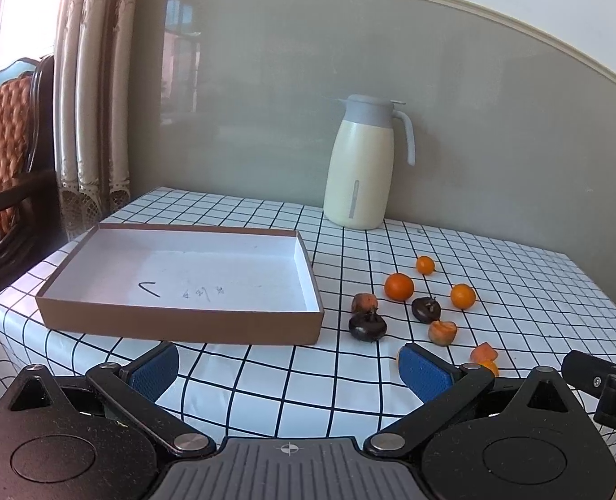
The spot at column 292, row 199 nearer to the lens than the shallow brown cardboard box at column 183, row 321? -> no
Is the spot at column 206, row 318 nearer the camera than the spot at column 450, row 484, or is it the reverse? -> the spot at column 450, row 484
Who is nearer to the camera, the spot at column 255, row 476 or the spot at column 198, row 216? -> the spot at column 255, row 476
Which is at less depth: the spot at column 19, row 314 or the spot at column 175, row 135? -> the spot at column 19, row 314
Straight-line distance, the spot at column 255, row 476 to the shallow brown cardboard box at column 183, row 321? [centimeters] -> 29.8 centimetres
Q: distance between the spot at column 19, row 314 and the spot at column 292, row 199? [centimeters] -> 62.5 centimetres
